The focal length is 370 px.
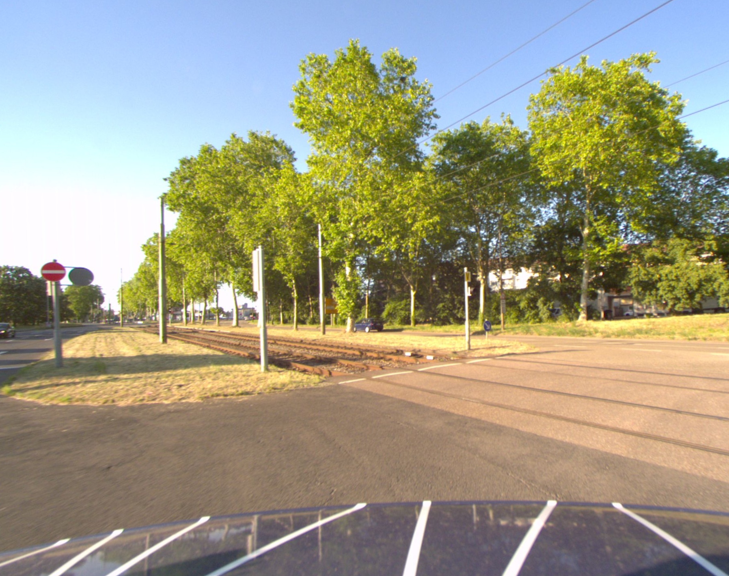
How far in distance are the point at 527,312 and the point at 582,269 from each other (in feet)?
28.1

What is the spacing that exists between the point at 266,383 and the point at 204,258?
50.0 m

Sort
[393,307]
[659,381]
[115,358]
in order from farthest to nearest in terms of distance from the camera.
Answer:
[393,307] → [115,358] → [659,381]

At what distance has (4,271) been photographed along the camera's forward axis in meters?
91.4

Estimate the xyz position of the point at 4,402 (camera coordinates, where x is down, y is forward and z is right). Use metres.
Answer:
(2.44, 9.00, -7.34)

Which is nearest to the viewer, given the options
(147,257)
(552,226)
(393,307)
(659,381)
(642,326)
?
(659,381)

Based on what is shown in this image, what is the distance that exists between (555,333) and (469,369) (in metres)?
17.9

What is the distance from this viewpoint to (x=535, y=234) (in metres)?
42.8

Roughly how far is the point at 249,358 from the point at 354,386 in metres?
8.99

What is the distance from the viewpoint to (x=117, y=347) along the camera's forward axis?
866 inches

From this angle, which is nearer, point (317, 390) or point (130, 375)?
point (317, 390)

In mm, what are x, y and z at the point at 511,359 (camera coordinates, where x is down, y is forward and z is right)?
(2429, 11745, 5038)

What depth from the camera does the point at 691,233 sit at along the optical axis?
88.0 feet

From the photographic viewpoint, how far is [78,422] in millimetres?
6895

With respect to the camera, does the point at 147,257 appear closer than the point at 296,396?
No

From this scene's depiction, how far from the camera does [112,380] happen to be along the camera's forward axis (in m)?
10.6

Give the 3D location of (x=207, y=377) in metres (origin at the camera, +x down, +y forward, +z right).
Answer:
(2.32, 10.12, -3.87)

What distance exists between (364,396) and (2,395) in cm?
815

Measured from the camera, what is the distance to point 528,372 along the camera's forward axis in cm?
907

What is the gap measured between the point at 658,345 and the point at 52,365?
2509cm

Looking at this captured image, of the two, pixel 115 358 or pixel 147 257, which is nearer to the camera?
pixel 115 358

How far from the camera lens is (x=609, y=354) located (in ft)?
40.4

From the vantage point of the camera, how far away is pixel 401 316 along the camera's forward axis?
176 ft
